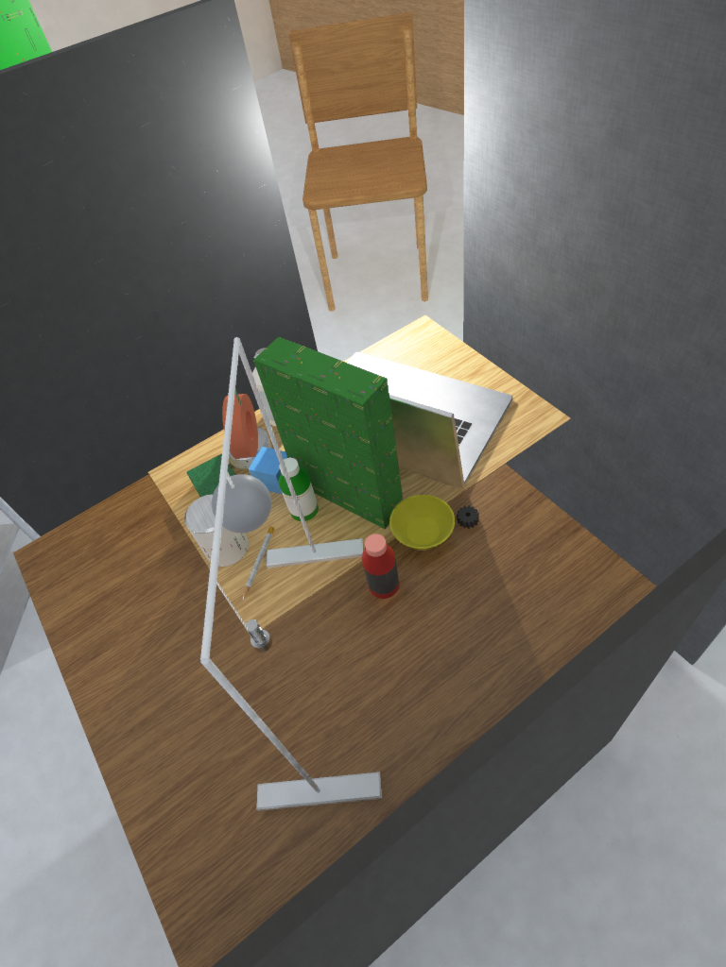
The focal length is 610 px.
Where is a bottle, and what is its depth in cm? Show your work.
Location: (380, 567)
Edges: (364, 570), (395, 562)
Size in the image = sqrt((395 - 364)^2 + (570 - 562)^2) = 32 px
Actual size: about 4.6 cm
Distance from the camera = focal length * actual size / size in the image = 610 * 4.6 / 32 = 87.7 cm
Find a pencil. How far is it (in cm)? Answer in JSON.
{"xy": [258, 560], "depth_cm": 100.3}
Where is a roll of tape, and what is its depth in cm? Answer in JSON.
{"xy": [239, 433], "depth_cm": 62.8}
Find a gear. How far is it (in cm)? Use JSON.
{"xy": [467, 517], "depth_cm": 99.6}
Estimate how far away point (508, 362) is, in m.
1.409
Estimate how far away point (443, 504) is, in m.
0.998
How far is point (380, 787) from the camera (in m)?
0.770
